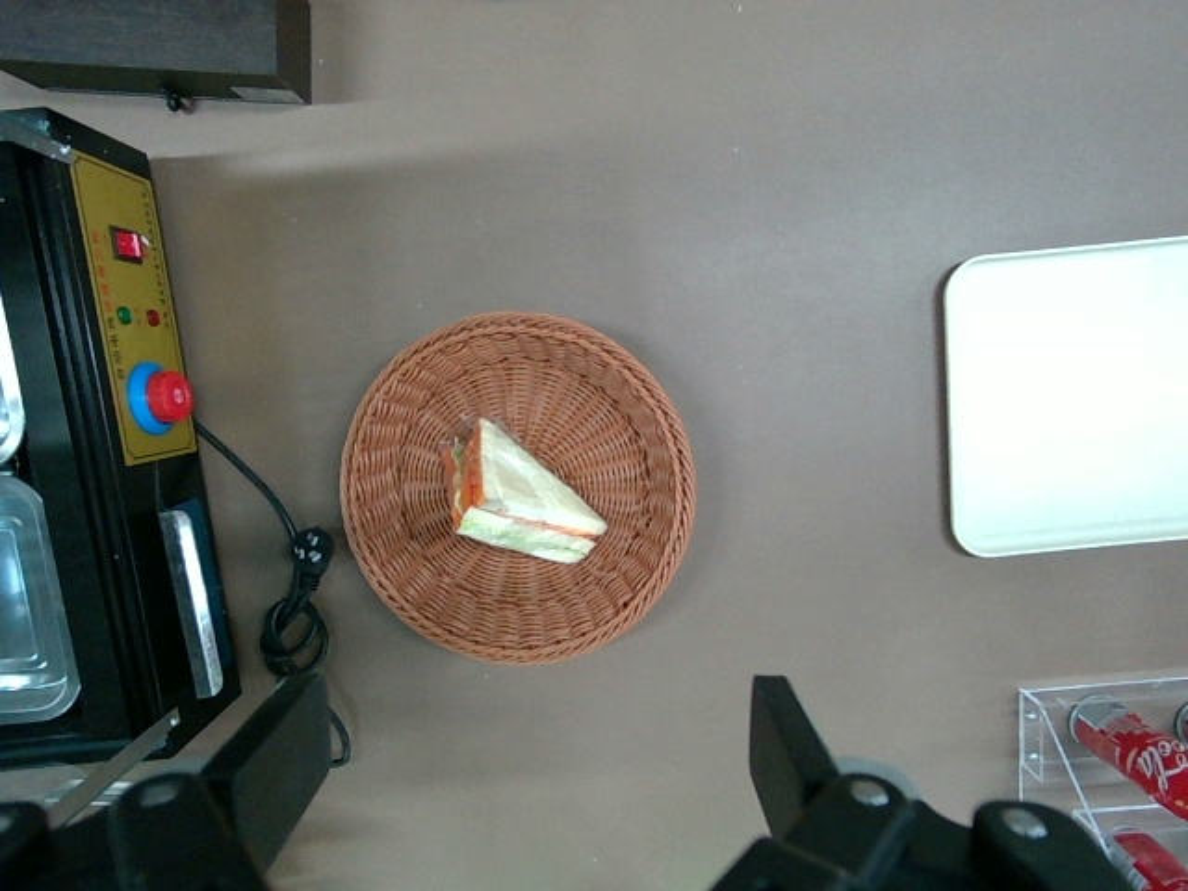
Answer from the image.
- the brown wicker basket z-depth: 0.621 m.
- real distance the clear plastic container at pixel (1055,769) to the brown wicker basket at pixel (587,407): 0.560 m.
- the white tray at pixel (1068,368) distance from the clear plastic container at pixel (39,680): 0.862 m.
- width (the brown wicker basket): 0.289 m.
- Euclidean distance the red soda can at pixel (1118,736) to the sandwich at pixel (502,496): 0.576 m.
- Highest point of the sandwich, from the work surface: 0.133 m.
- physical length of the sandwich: 0.142 m.
